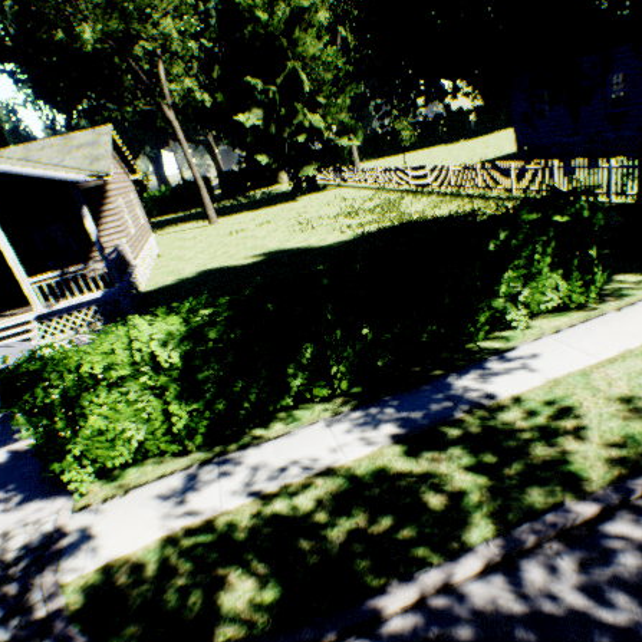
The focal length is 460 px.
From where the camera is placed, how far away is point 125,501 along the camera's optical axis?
20.7ft

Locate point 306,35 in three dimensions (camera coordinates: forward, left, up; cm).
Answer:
(3720, 98, 2186)

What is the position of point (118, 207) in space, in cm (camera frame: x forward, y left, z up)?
(2083, 871, 483)

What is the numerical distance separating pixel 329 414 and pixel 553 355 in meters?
3.61

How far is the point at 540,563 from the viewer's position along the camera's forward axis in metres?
3.97

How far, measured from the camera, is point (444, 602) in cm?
388

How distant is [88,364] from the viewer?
624 cm

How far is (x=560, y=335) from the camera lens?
24.5 ft

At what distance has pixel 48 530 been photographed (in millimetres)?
6285

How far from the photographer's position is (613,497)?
4.28 m

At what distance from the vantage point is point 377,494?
5.17 m

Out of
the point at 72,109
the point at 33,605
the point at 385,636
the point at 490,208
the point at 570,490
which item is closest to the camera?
the point at 385,636

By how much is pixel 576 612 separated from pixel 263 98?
51.5 metres

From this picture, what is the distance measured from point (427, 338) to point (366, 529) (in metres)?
3.69

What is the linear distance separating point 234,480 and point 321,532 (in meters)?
1.70

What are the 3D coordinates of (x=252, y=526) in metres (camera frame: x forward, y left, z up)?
(5.23, 0.79, -2.39)

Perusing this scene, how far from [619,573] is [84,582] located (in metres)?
5.47

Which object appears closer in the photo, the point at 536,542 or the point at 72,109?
the point at 536,542

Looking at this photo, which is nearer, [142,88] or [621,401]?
[621,401]

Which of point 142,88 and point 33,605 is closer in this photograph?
point 33,605

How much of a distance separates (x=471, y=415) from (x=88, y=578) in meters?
5.04

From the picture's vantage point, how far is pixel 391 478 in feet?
17.5

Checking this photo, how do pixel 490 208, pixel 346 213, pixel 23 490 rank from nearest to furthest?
pixel 23 490 < pixel 490 208 < pixel 346 213
